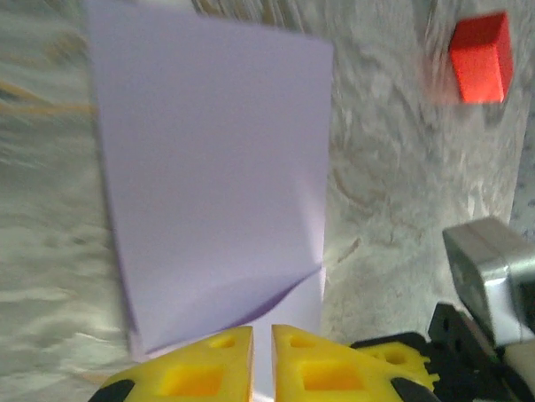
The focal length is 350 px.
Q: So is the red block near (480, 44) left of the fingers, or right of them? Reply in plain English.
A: That's right.
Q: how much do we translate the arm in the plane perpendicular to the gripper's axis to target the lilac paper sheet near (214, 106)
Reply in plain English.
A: 1.6 cm left and 5.4 cm up in the gripper's own frame.
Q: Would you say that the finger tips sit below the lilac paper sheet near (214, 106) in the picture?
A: Yes.
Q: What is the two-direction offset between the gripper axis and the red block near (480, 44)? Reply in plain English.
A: In the gripper's own frame, pointing the fingers straight at the red block near (480, 44) calls for a shift of 15.1 cm right and 7.4 cm up.
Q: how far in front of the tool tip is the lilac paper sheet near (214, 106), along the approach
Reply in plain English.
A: 5.1 cm forward.
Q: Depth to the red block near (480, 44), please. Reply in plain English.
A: About 23.7 cm.
